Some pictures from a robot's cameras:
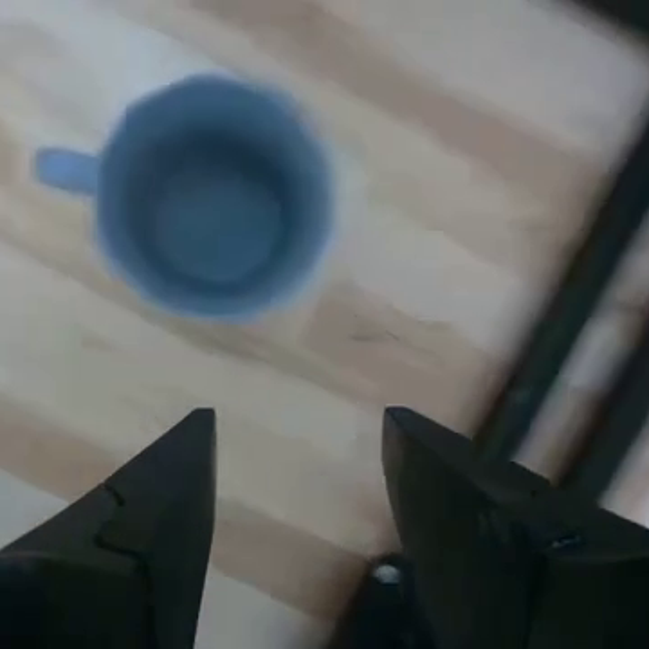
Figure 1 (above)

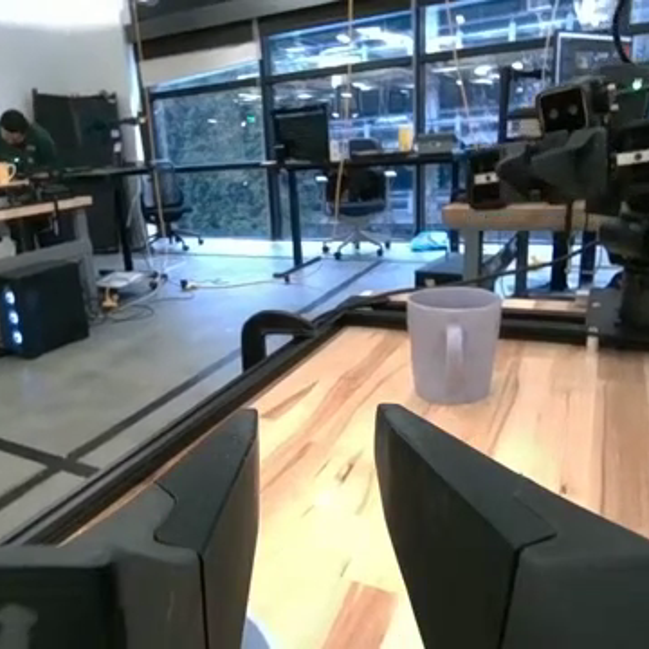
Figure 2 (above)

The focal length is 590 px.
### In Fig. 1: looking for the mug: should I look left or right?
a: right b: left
b: left

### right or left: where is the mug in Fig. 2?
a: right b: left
a: right

